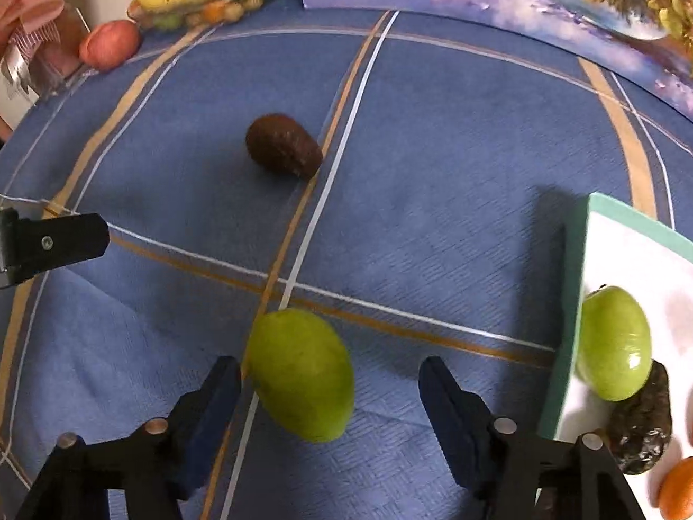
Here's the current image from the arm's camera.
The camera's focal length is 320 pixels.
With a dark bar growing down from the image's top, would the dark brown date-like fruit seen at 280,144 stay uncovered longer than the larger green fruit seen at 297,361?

No.

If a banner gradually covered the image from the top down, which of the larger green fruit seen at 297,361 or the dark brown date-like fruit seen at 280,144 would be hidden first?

The dark brown date-like fruit.

